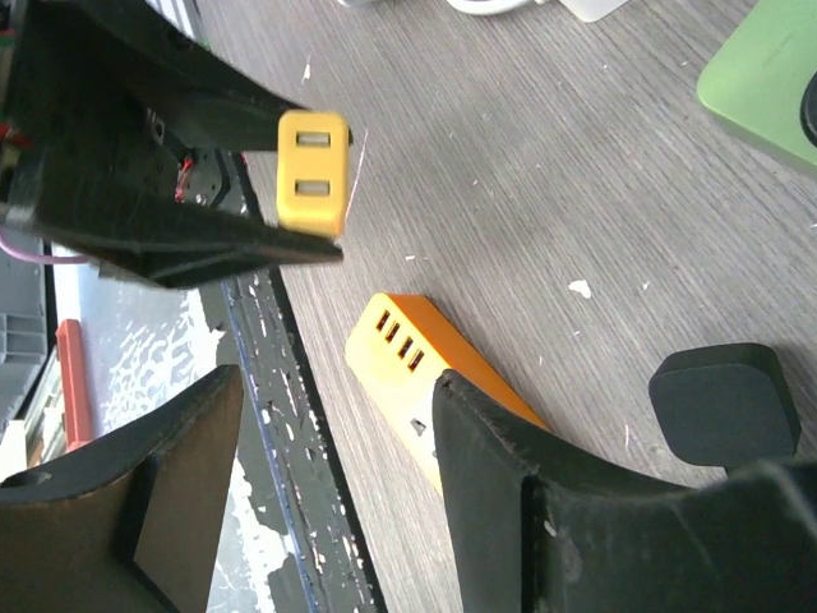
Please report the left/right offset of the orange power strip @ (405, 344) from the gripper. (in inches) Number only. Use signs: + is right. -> 1.3
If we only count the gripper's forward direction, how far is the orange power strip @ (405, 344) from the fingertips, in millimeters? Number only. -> 85
